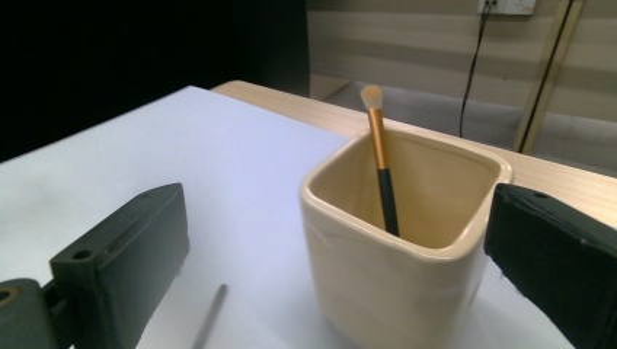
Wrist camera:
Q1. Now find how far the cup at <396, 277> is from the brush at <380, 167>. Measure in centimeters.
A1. It's about 7.0 cm.

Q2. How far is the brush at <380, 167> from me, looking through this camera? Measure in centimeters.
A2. Close to 17.9 cm.

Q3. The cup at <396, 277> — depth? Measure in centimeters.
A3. I'd estimate 12.5 cm.

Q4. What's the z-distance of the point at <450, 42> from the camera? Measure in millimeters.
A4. 1248 mm, roughly.

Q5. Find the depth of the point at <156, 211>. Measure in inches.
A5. Maybe 2.9 in.

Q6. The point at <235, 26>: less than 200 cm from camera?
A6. Yes.

